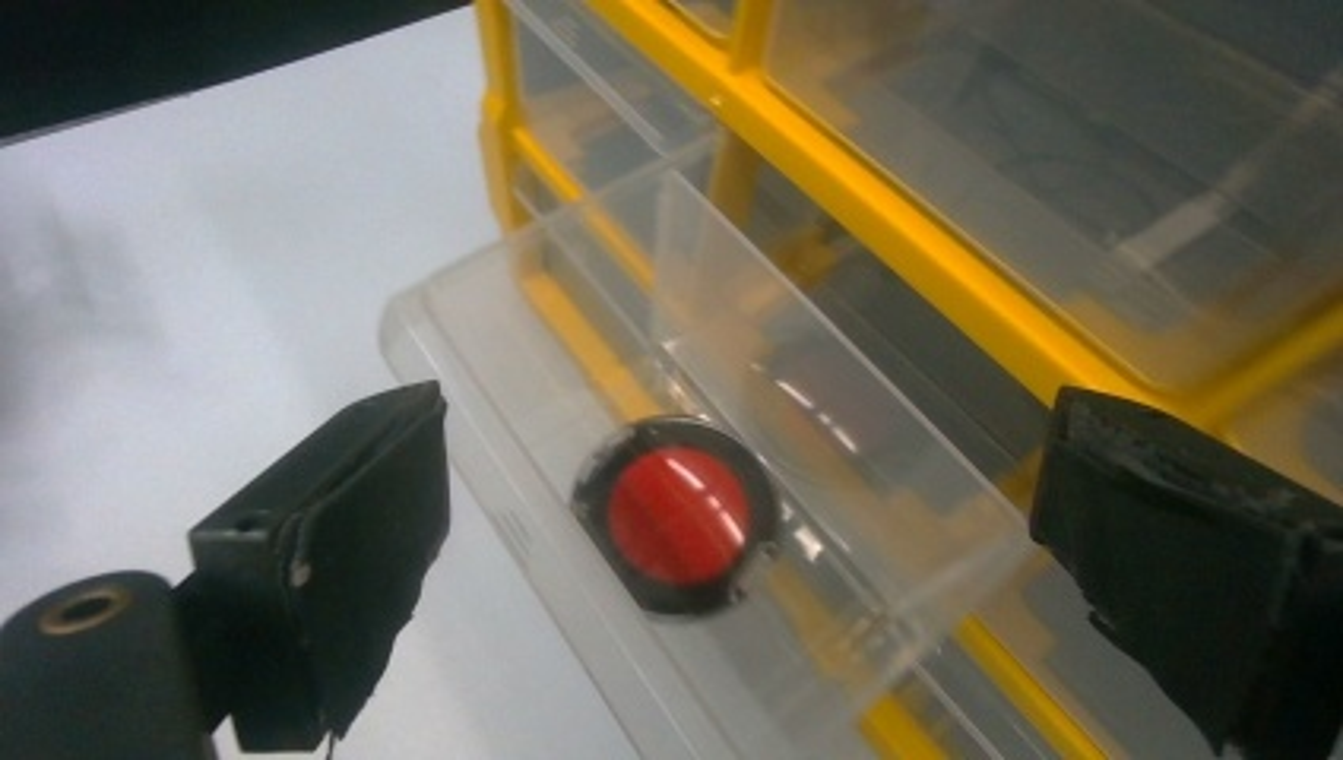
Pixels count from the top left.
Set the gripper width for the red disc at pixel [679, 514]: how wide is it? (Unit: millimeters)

Approx. 40 millimeters.

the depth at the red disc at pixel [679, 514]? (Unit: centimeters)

Approx. 19.8 centimeters.

